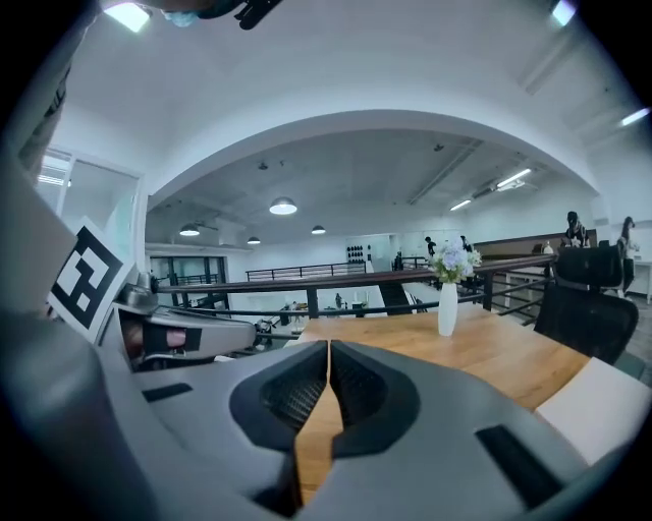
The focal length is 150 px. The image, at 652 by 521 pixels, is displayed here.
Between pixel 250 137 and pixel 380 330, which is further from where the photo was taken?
pixel 250 137

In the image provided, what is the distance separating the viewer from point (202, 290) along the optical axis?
1.095m

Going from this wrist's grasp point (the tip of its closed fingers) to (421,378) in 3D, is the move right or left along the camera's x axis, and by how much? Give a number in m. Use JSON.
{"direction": "right", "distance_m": 0.046}

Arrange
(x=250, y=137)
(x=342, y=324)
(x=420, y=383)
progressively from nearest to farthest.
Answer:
(x=420, y=383)
(x=342, y=324)
(x=250, y=137)

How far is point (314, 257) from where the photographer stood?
18.956 feet

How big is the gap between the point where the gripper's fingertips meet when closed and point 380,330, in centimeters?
63.9

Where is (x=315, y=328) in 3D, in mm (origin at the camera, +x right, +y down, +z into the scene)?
(-66, 316, 727)

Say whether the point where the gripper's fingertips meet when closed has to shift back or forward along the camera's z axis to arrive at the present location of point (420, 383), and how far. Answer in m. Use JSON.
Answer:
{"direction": "back", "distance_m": 0.059}

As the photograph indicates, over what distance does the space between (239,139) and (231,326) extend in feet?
4.975

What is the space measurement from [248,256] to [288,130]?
5703 mm

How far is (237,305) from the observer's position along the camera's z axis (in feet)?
17.614

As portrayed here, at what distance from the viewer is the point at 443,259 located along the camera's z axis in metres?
0.450

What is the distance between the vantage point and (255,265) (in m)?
5.807

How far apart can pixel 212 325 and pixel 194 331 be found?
16mm

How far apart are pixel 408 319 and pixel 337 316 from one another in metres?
0.431

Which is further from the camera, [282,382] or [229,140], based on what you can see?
[229,140]

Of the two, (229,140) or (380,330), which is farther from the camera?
(229,140)

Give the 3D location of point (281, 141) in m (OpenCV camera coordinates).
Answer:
(-0.397, -1.036, 1.066)

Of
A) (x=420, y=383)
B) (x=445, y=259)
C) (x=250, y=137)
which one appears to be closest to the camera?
(x=420, y=383)

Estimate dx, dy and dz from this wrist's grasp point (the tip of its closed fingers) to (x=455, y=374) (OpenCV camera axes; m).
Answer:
(0.062, -0.005, -0.060)

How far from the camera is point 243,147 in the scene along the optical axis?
1029 mm

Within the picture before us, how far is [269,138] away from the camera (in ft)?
3.310

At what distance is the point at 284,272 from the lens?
5.834 metres

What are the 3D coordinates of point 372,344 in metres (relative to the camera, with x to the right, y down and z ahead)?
(0.167, 0.307, 0.540)

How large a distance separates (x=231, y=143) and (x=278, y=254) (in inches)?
195.28

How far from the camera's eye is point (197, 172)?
3.743ft

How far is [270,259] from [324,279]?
5.317 m
